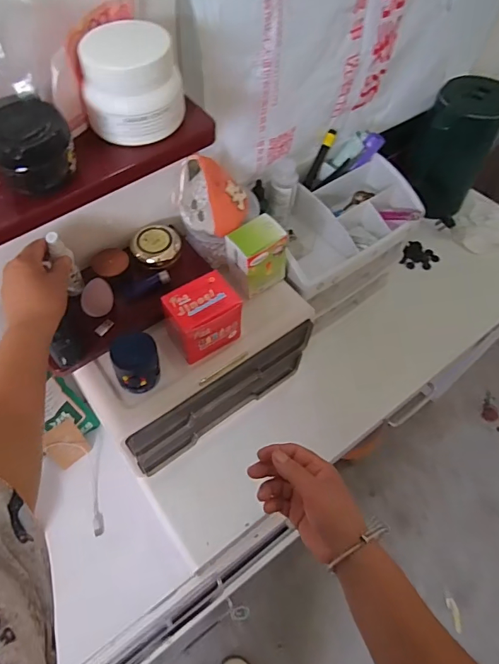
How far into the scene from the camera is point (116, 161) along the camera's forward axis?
407 mm

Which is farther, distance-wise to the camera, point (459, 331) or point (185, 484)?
point (459, 331)

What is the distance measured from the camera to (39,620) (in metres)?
0.288

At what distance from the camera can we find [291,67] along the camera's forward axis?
560 mm

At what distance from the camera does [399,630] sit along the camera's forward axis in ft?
1.353

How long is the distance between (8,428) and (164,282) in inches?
11.55

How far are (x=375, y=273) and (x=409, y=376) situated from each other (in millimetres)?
387

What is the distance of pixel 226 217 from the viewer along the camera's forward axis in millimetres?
581

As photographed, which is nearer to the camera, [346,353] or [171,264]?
[171,264]

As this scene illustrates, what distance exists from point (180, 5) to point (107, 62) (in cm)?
14.8

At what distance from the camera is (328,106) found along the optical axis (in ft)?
2.215

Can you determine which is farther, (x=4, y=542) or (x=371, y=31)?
(x=371, y=31)

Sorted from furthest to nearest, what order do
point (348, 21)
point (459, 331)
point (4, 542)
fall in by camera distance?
point (459, 331), point (348, 21), point (4, 542)

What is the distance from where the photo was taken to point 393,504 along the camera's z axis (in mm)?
1408

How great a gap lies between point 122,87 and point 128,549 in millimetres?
754

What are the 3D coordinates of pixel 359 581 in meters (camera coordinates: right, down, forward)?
(0.098, 0.229, 0.432)

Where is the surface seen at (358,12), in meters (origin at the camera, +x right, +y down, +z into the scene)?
(0.143, -0.429, 0.591)

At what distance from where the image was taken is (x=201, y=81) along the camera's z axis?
19.80 inches

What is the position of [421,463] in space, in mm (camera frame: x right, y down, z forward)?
(506, 388, 1411)

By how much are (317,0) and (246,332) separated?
412mm

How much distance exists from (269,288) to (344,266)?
13.5 cm

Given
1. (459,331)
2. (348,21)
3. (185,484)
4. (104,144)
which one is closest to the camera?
(104,144)

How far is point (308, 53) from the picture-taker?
0.562m
